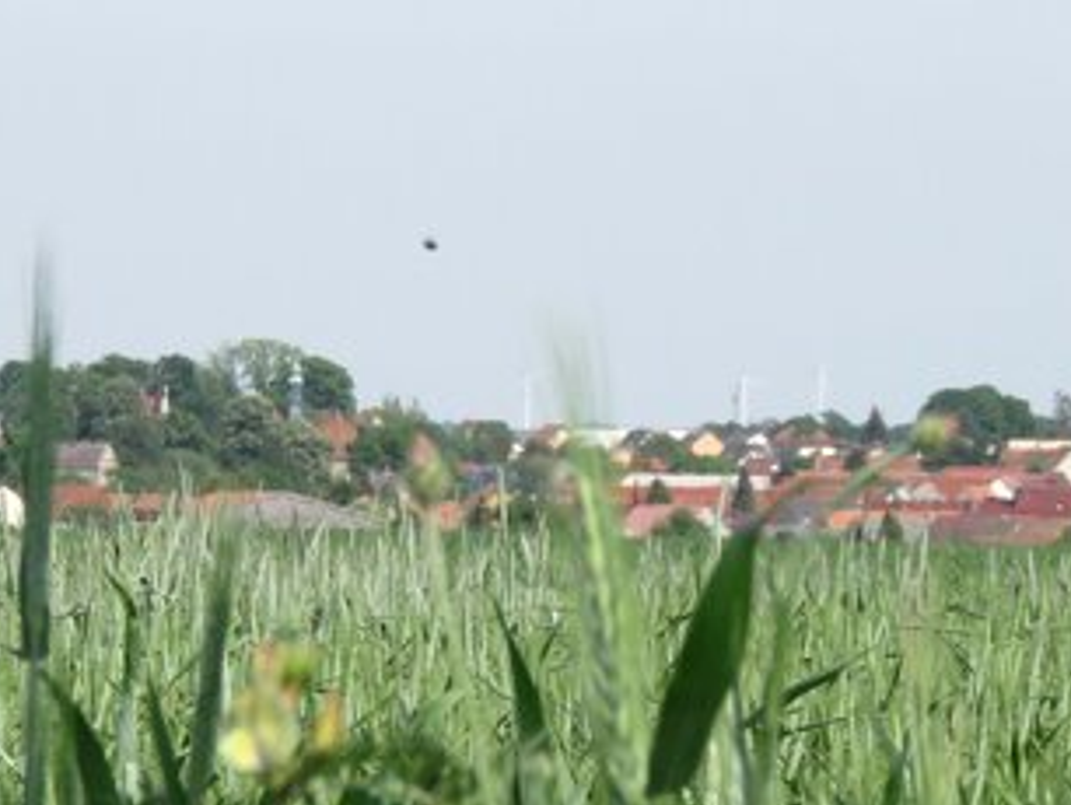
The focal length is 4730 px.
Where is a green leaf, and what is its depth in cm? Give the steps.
Location: (705, 666)
Endpoints: (663, 796), (750, 533)
Apparent span = √((750 - 663)² + (796 - 533)²) = 277 px
True span ≈ 6.0 cm
Distance = focal length · true span / apparent span = 4730 · 6.0 / 277 = 102.5 cm
